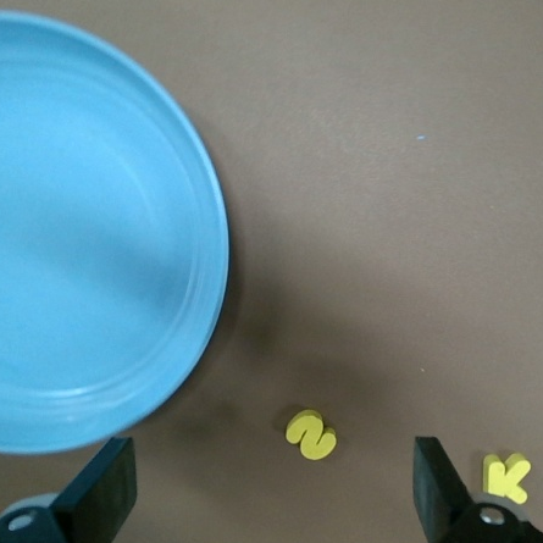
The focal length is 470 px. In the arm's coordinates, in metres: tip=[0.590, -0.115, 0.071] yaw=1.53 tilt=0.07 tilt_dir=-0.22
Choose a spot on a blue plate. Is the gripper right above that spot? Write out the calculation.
Blue plate: pixel (45, 227)
Where the gripper would land: (287, 364)
Error right in the picture ≈ -0.117 m
Error up in the picture ≈ 0.074 m
Picture right, in the arm's axes = (cos(yaw), sin(yaw)) = (cos(1.53), sin(1.53)) = (0.041, 0.999)
Picture up, in the arm's axes = (-sin(yaw), cos(yaw)) = (-0.999, 0.041)
Move = error right · picture right + error up · picture up = -0.117 · (0.041, 0.999) + 0.074 · (-0.999, 0.041) = (-0.079, -0.114) m
New position = tip + move = (0.590, -0.115) + (-0.079, -0.114) = (0.511, -0.229) m
Distance to move = √((-0.079)² + (-0.114)²) = 0.139 m
Lined up (within 0.02 m)? 0.139 ≥ 0.02, so no
